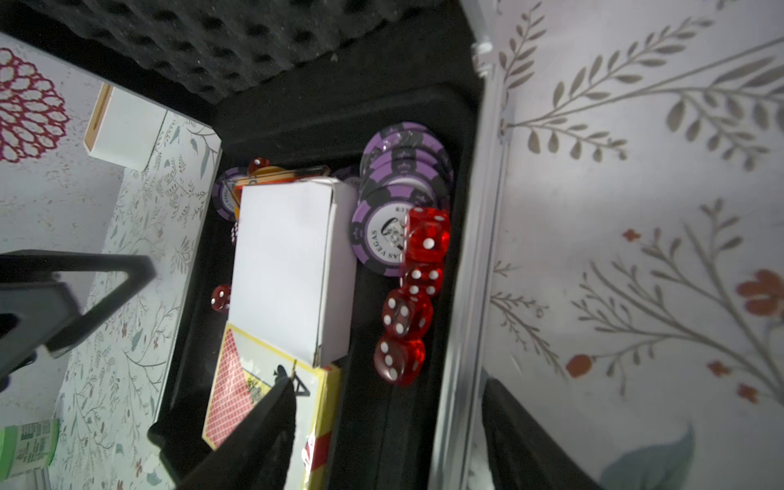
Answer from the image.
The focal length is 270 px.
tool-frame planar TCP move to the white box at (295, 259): 4.6 centimetres to the left, 2.1 centimetres up
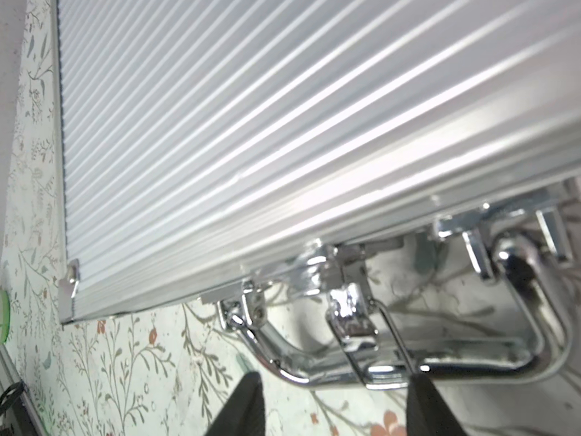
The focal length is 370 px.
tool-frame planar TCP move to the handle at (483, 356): 4.1 centimetres to the right, 0.3 centimetres up
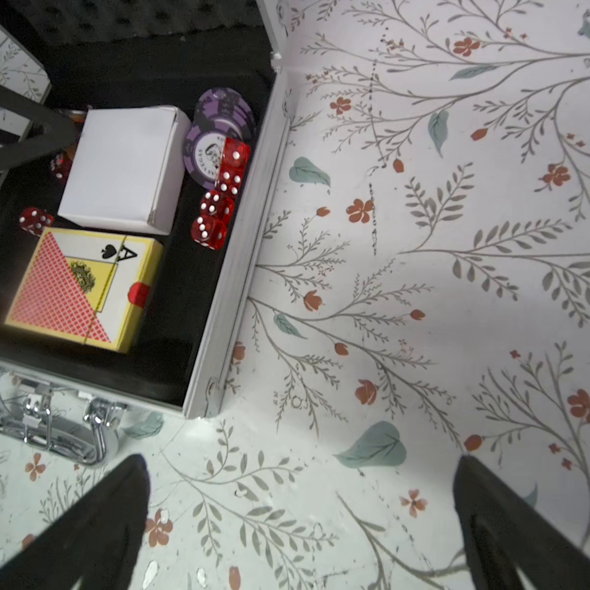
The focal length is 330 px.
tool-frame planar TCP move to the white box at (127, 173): 11.4 centimetres to the left, 5.6 centimetres up
